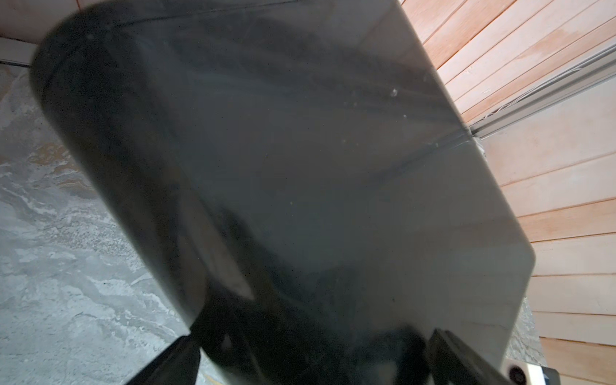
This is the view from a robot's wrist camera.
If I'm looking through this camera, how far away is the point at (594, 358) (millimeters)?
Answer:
Maybe 433 mm.
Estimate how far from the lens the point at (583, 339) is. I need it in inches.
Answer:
The camera is 17.6 in from the point at (583, 339).
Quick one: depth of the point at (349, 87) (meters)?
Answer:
Roughly 0.129 m from the viewpoint.
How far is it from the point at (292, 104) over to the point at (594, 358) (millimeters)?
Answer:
Around 719 mm.
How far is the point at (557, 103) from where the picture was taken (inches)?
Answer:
Maybe 18.5 in.
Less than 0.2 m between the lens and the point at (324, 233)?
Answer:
yes
